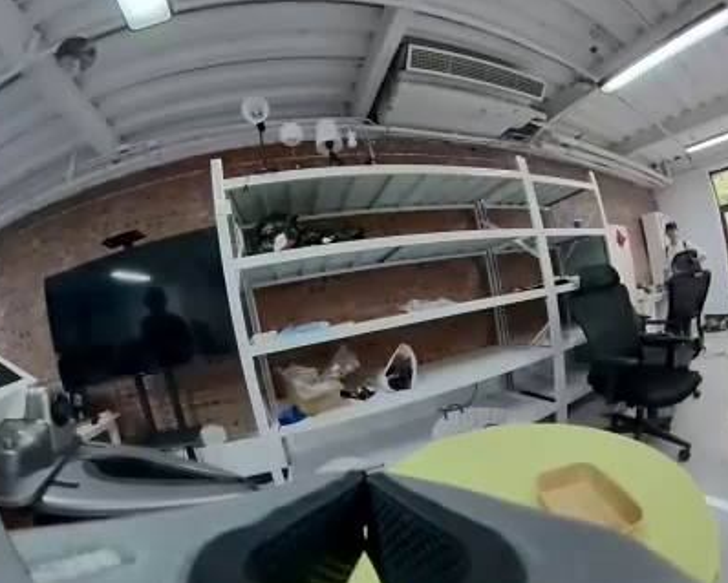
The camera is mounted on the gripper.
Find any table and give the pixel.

(x=502, y=466)

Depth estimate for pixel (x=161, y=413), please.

~1.56 meters

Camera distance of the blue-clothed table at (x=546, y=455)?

I don't see any blue-clothed table in this image.

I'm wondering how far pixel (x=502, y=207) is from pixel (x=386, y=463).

~2.46 meters

